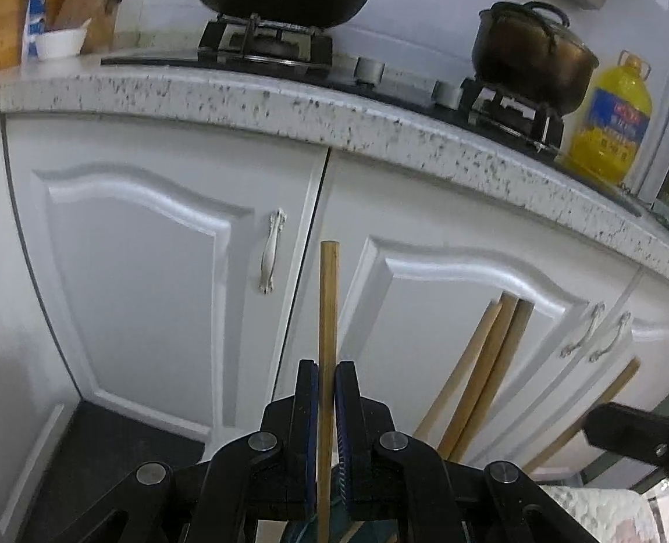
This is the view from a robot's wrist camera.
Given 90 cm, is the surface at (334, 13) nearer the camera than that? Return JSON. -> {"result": true}
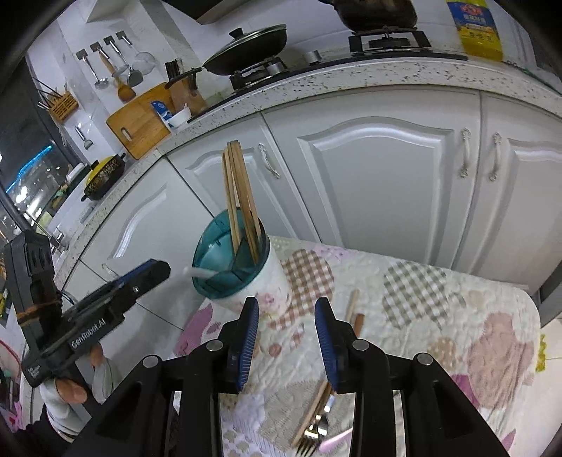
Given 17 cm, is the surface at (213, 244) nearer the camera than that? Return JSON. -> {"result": false}
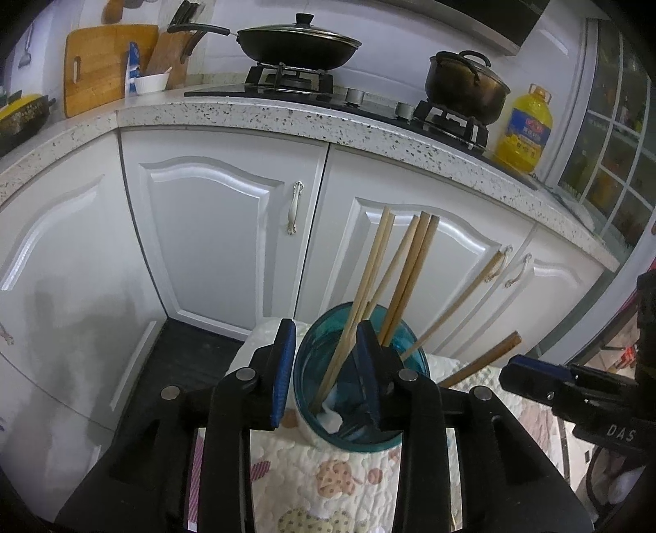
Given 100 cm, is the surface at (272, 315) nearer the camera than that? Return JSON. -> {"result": true}
